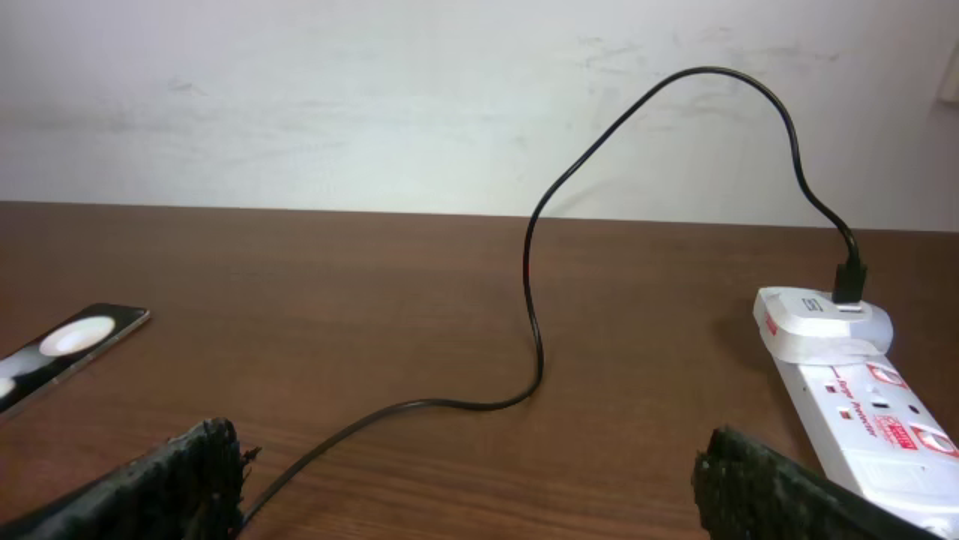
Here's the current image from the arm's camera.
Query: how far forward along the approach axis is the black plug near <850, 272> relative to the finger tips
Answer in a sentence.
Result: The approach depth from the fingertips to the black plug near <850, 272> is about 0.211 m.
Query: Where does the black plug near <850, 272> sit laterally compared with the fingertips? Answer in a sentence.
Result: Laterally, the black plug near <850, 272> lies away from the gripper tips by 0.240 m right.
